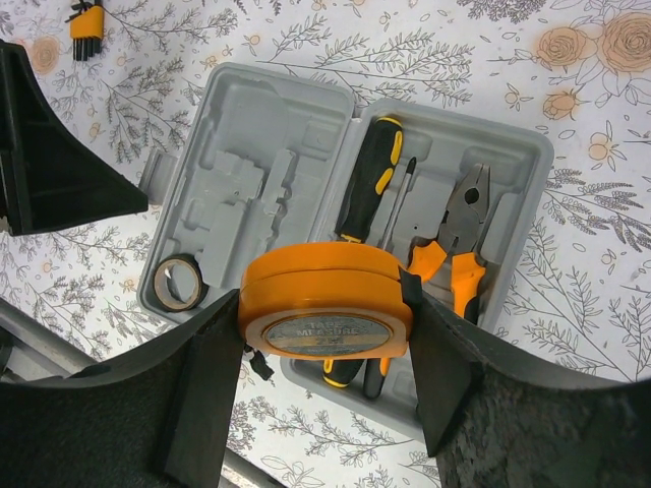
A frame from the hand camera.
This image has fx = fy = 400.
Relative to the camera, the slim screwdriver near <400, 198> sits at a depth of 0.260 m.
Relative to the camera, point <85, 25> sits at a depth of 0.363 m.
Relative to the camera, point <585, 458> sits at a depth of 0.050 m.
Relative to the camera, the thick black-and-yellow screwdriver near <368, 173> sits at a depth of 0.261 m.
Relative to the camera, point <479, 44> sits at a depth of 0.272 m.
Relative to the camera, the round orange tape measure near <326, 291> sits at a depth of 0.112 m.
